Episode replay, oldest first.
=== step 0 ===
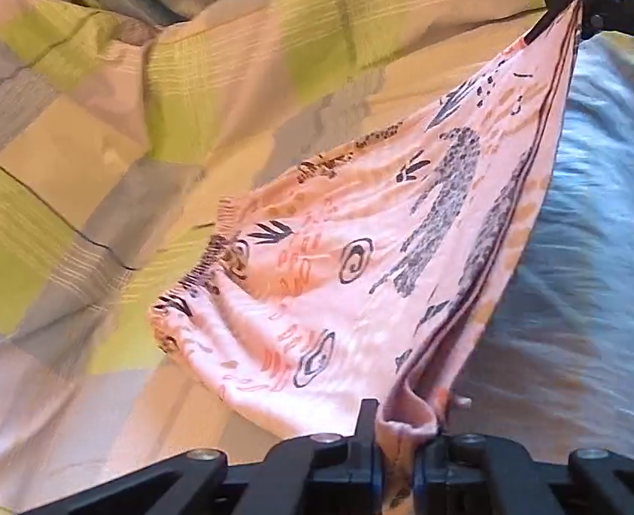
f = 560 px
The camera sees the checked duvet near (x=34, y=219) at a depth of 59.1 centimetres.
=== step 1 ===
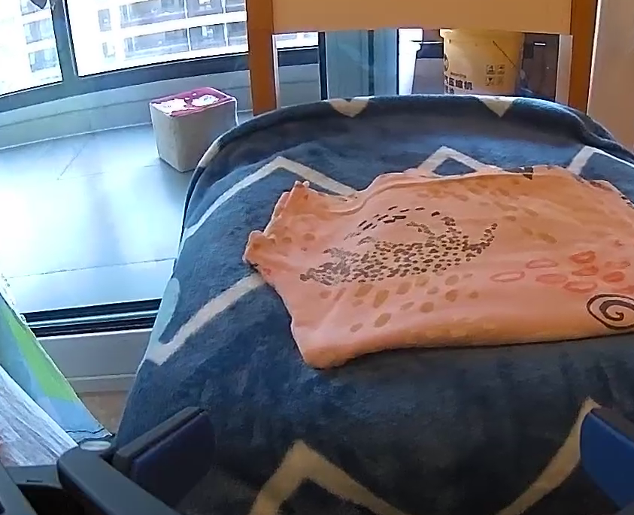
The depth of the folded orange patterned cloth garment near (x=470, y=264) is 33.8 centimetres.
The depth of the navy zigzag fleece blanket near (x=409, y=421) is 26.6 centimetres.
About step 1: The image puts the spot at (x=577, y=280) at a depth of 31.7 centimetres.
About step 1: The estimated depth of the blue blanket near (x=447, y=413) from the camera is 26.7 centimetres.
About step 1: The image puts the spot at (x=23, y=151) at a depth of 221.7 centimetres.
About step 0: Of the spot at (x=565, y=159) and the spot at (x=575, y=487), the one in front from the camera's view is the spot at (x=575, y=487).
